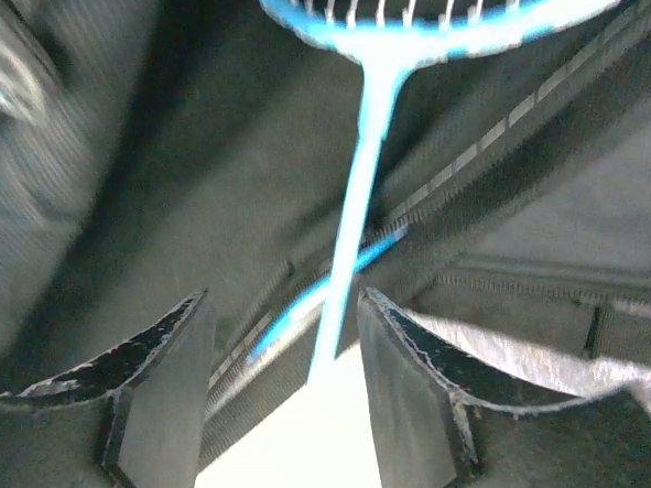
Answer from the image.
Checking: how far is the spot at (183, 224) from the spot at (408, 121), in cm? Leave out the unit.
10.9
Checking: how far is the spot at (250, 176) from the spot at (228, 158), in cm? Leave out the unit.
1.2
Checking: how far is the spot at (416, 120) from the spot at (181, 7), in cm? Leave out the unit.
10.3
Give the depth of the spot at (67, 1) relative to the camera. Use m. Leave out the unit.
0.077
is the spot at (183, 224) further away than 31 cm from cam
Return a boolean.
False
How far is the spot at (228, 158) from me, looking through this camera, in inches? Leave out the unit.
7.8
